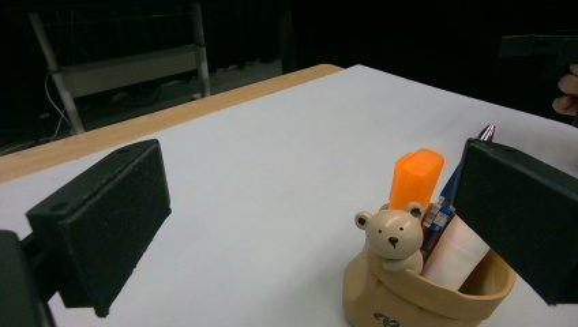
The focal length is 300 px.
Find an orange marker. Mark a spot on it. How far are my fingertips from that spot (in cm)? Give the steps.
Where the fingertips would meet: pixel (301, 150), depth ≈ 10.8 cm
Orange marker: pixel (417, 166), depth ≈ 16.4 cm
Ahead = object depth - fingertip depth = 16.4 - 10.8 = 5.6 cm
Right of the fingertips ≈ 6.7 cm
Down from the fingertips ≈ 0.6 cm
Total distance = √(ahead² + right² + down²) = √(5.6² + 6.7² + 0.6²) = 8.8 cm
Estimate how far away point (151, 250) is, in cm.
24.9
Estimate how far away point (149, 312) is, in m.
0.206
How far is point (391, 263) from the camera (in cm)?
15.4
